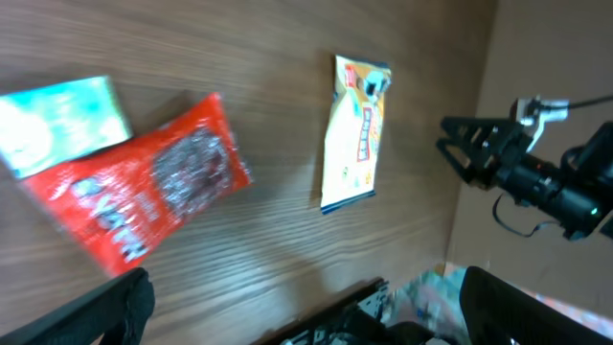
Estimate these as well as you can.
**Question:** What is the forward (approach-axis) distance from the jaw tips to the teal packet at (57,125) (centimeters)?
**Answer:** About 13.8 centimeters

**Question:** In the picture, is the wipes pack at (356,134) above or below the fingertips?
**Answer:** Above

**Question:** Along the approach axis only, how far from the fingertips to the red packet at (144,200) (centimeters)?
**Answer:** About 15.3 centimeters

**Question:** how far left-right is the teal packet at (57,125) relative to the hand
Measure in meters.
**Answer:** 0.176 meters left

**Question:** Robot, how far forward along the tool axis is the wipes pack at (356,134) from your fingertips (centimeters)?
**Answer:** About 36.8 centimeters

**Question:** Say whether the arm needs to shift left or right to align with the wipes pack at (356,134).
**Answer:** Right

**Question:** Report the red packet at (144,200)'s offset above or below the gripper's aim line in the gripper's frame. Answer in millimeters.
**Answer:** 64 millimeters down

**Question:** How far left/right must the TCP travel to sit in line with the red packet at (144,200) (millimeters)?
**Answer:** 138 millimeters left

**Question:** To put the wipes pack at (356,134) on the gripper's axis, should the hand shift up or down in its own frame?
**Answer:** Down

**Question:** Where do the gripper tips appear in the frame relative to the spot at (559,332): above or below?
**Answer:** Above

